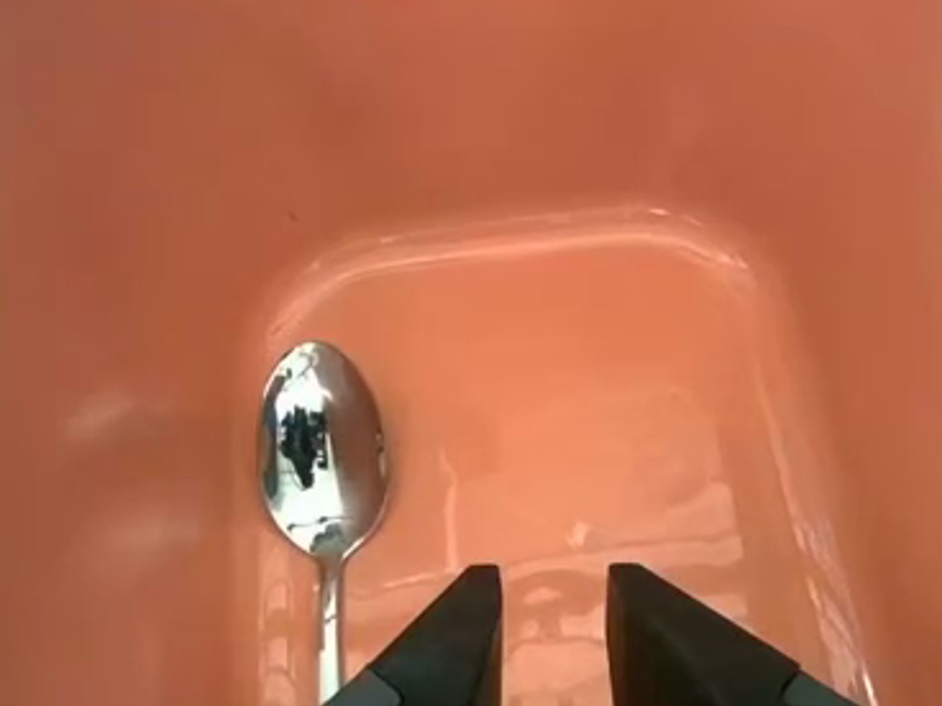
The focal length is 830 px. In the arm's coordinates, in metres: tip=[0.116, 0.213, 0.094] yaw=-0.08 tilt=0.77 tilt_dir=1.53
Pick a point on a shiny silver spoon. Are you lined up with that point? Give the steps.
Shiny silver spoon: pixel (323, 459)
Where the gripper would land if it went straight down: (537, 698)
Gap right in the picture: about -0.050 m
Gap up in the picture: about 0.054 m
Picture right, in the arm's axes = (cos(yaw), sin(yaw)) = (cos(-0.08), sin(-0.08)) = (0.997, -0.080)
Picture up, in the arm's axes = (-sin(yaw), cos(yaw)) = (0.080, 0.997)
Move = gap right * picture right + gap up * picture up = -0.050 * (0.997, -0.080) + 0.054 * (0.080, 0.997) = (-0.046, 0.058) m
Goal = tip + move = (0.116, 0.213) + (-0.046, 0.058) = (0.070, 0.271) m
Distance to move = sqrt((-0.046)^2 + 0.058^2) = 0.074 m
Lined up (within 0.02 m)? 0.074 >= 0.02, so no
